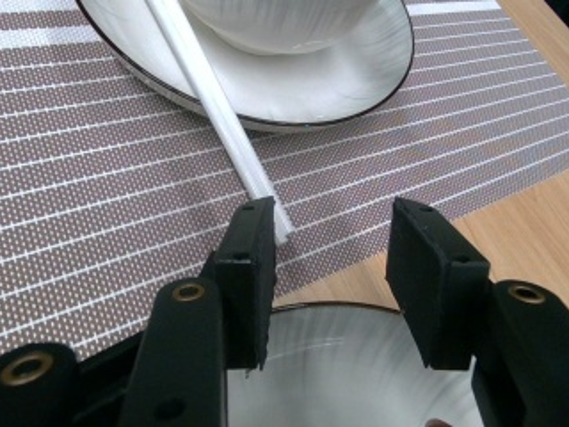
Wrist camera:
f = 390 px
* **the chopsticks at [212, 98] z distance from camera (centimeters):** 15.3
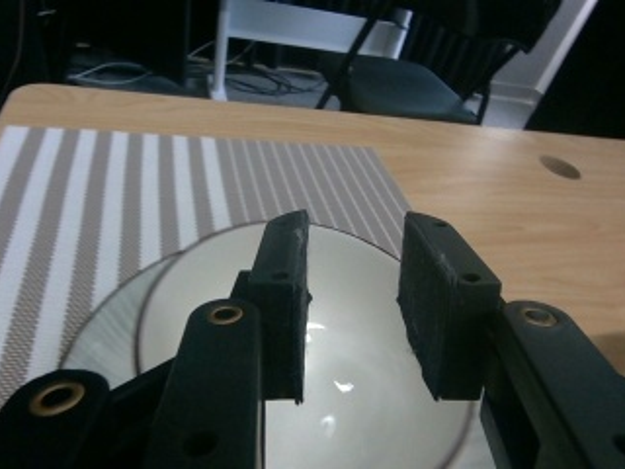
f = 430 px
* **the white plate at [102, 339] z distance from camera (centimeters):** 17.8
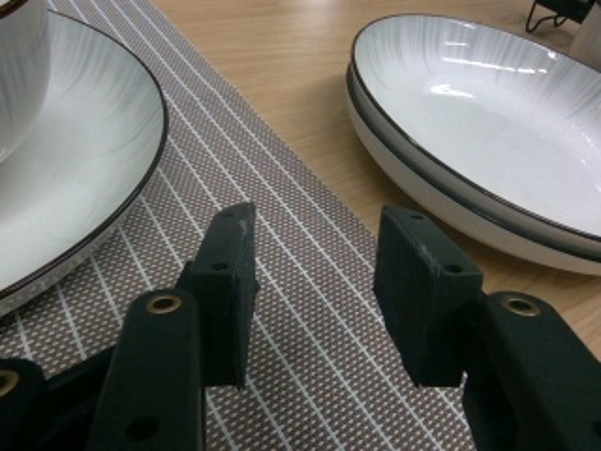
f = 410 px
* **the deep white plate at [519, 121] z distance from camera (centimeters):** 25.1
